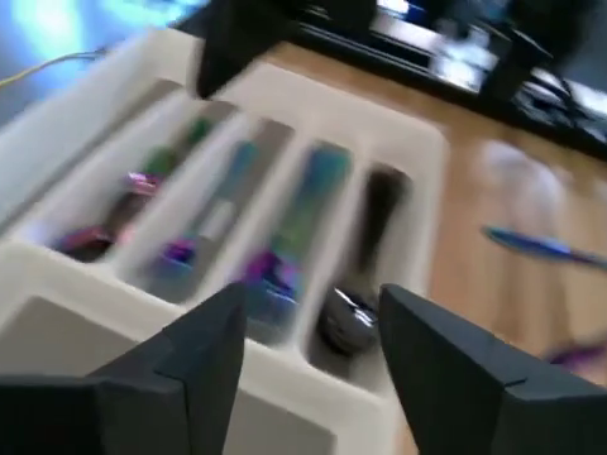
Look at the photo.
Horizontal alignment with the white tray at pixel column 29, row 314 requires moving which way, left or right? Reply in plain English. left
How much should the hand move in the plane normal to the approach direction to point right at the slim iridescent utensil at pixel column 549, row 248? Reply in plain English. To center the slim iridescent utensil at pixel column 549, row 248 on the tool axis, the gripper moves 24.8 centimetres to the right and 8.8 centimetres down.
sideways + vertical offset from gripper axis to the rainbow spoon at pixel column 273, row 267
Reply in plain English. The in-plane displacement from the gripper axis to the rainbow spoon at pixel column 273, row 267 amounts to 0.9 centimetres to the left and 7.0 centimetres down.
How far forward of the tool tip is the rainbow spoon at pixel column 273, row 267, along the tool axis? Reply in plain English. Around 17.3 centimetres forward.
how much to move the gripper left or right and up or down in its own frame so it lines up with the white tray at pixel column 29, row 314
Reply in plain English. To line the gripper up with the white tray at pixel column 29, row 314 in its own frame, it should move 16.1 centimetres to the left and 7.9 centimetres down.
